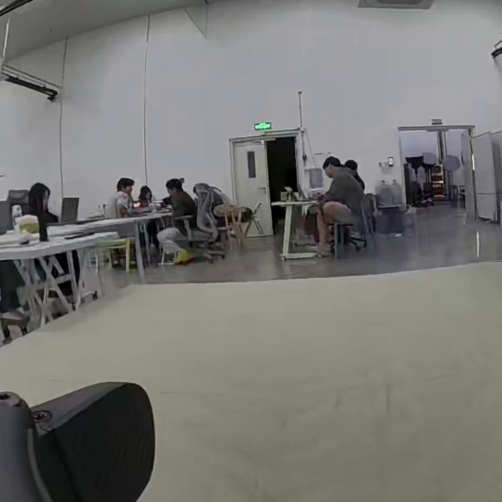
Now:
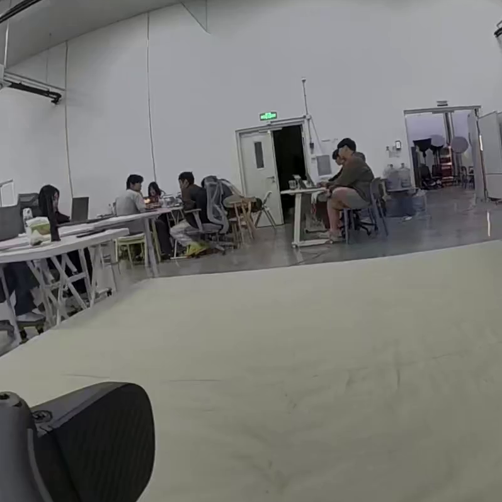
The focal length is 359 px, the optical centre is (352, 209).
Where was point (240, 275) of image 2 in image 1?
[229, 286]
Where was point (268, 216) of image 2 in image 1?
[258, 226]
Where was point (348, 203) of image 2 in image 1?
[339, 218]
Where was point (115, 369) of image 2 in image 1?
[108, 372]
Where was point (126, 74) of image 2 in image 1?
[124, 75]
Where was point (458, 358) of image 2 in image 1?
[449, 380]
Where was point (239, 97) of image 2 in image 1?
[234, 105]
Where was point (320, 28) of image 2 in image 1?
[319, 41]
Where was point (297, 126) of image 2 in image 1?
[291, 137]
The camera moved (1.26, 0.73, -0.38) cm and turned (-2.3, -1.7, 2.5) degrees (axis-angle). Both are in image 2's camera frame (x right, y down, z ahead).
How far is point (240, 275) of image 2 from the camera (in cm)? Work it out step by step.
Same point in image 1: (229, 286)
Lens distortion: too large to triangulate
Depth by eye ≈ 143.2 cm
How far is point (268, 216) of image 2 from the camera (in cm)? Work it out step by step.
Same point in image 1: (258, 226)
Lens distortion: small
With the camera's turn undone = (258, 226) rotated by (2.3, 1.7, -2.5) degrees = (270, 215)
Shift in x = 270 - 268 = 2 px, too small to triangulate
Depth by eye ≈ 708.8 cm
